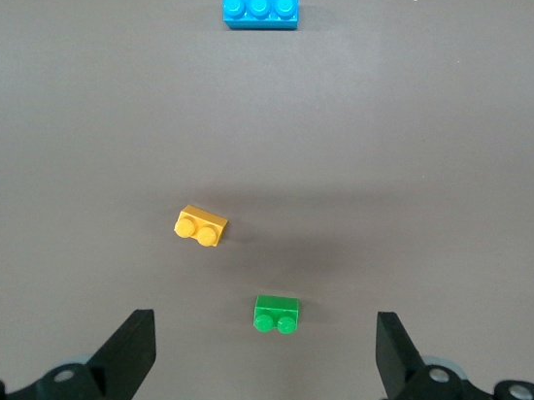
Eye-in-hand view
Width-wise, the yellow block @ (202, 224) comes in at 2.5 in.
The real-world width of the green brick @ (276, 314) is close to 2.5 in.
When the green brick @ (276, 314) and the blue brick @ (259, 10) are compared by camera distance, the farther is the green brick.
